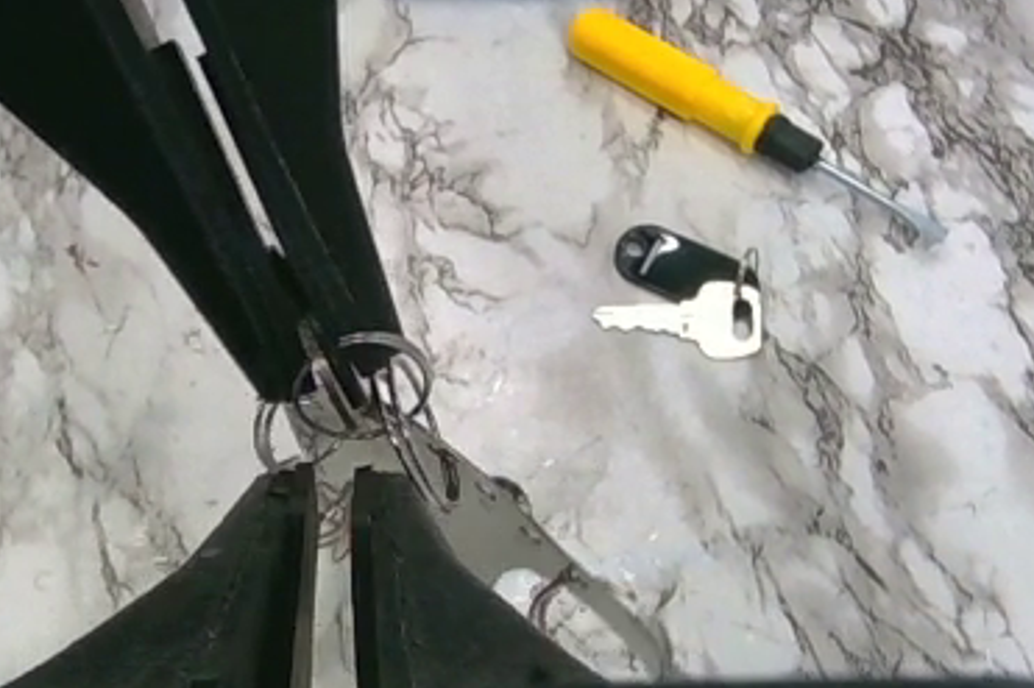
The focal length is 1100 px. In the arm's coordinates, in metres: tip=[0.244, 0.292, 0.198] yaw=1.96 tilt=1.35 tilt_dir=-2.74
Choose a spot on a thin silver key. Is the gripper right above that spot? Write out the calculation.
Thin silver key: pixel (723, 318)
Spot straight below the gripper: (333, 499)
Gap right in the picture ≈ 0.105 m
Gap up in the picture ≈ 0.121 m
Picture right, in the arm's axes = (cos(yaw), sin(yaw)) = (cos(1.96), sin(1.96)) = (-0.379, 0.925)
Picture up, in the arm's axes = (-sin(yaw), cos(yaw)) = (-0.925, -0.379)
Move = gap right × picture right + gap up × picture up = 0.105 × (-0.379, 0.925) + 0.121 × (-0.925, -0.379) = (-0.152, 0.051) m
Goal = tip + move = (0.244, 0.292) + (-0.152, 0.051) = (0.092, 0.343) m
Distance to move = √((-0.152)² + 0.051²) = 0.160 m
Lined up (within 0.02 m)? 0.160 ≥ 0.02, so no
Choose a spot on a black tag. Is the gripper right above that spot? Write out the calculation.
Black tag: pixel (661, 263)
Spot straight below the gripper: (333, 499)
Gap right in the picture ≈ 0.089 m
Gap up in the picture ≈ 0.142 m
Picture right, in the arm's axes = (cos(yaw), sin(yaw)) = (cos(1.96), sin(1.96)) = (-0.379, 0.925)
Picture up, in the arm's axes = (-sin(yaw), cos(yaw)) = (-0.925, -0.379)
Move = gap right × picture right + gap up × picture up = 0.089 × (-0.379, 0.925) + 0.142 × (-0.925, -0.379) = (-0.165, 0.029) m
Goal = tip + move = (0.244, 0.292) + (-0.165, 0.029) = (0.079, 0.321) m
Distance to move = √((-0.165)² + 0.029²) = 0.168 m
Lined up (within 0.02 m)? 0.168 ≥ 0.02, so no
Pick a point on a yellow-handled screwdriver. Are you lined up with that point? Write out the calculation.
Yellow-handled screwdriver: pixel (675, 82)
Spot straight below the gripper: (333, 499)
Gap right in the picture ≈ 0.100 m
Gap up in the picture ≈ 0.209 m
Picture right, in the arm's axes = (cos(yaw), sin(yaw)) = (cos(1.96), sin(1.96)) = (-0.379, 0.925)
Picture up, in the arm's axes = (-sin(yaw), cos(yaw)) = (-0.925, -0.379)
Move = gap right × picture right + gap up × picture up = 0.100 × (-0.379, 0.925) + 0.209 × (-0.925, -0.379) = (-0.231, 0.013) m
Goal = tip + move = (0.244, 0.292) + (-0.231, 0.013) = (0.013, 0.305) m
Distance to move = √((-0.231)² + 0.013²) = 0.231 m
Lined up (within 0.02 m)? 0.231 ≥ 0.02, so no
